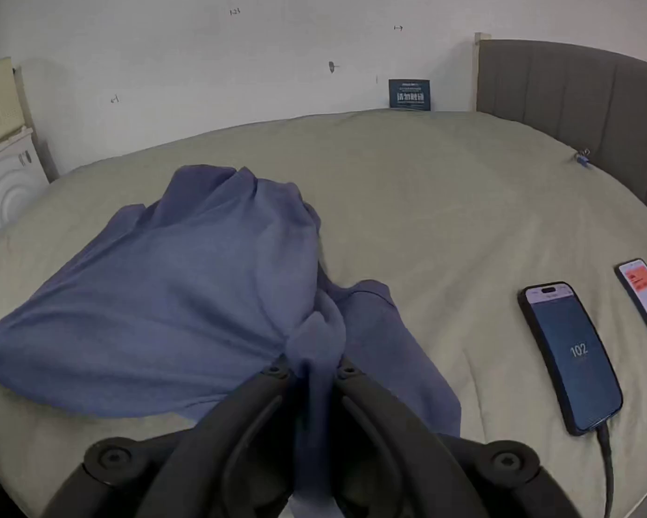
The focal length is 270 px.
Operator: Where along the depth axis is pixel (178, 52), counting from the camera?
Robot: Depth: 709 mm.
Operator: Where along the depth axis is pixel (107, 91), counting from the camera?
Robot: Depth: 745 mm.
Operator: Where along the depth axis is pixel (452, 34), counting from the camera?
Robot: Depth: 705 mm.
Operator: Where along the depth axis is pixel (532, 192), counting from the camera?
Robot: Depth: 319 mm.
